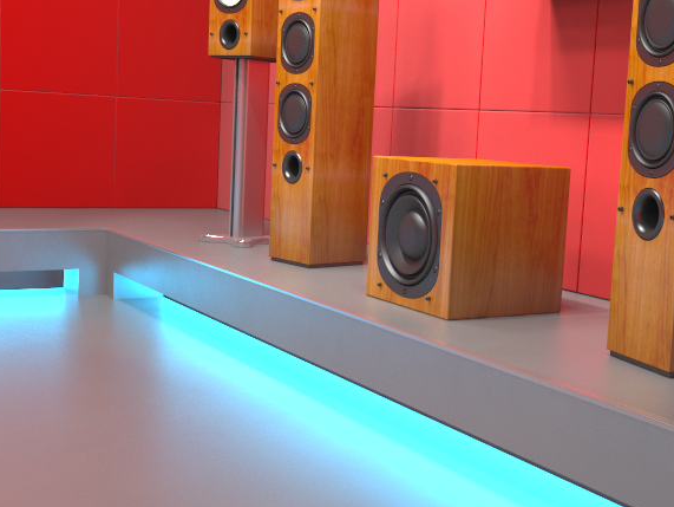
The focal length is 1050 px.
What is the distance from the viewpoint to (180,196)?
16.2ft

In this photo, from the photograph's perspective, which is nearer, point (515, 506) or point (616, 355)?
point (515, 506)

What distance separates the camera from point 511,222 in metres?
2.46

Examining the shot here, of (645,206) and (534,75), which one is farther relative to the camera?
(534,75)

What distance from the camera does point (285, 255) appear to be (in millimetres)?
3230

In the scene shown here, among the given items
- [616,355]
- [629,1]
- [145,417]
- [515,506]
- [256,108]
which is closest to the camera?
[515,506]

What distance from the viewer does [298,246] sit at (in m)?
3.18

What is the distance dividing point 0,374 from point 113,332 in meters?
0.59

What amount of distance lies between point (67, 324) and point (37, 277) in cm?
71

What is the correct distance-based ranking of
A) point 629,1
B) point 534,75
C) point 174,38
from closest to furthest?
point 629,1 < point 534,75 < point 174,38

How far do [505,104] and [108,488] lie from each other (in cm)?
176

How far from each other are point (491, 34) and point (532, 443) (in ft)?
5.50

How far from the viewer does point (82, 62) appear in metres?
4.64

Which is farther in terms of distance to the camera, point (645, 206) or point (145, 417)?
point (145, 417)

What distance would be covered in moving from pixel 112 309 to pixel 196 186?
137 centimetres

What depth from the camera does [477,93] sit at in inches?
129

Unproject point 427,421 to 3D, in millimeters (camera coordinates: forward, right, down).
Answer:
(2471, 215, 396)

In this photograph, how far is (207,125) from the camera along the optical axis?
4.96 m

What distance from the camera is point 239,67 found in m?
3.60

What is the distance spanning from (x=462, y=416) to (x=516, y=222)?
0.59m

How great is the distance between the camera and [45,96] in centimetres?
458

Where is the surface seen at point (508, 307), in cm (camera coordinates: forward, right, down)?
(249, 41, 13)

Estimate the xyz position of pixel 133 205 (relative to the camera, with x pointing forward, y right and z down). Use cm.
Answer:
(484, -92, -22)
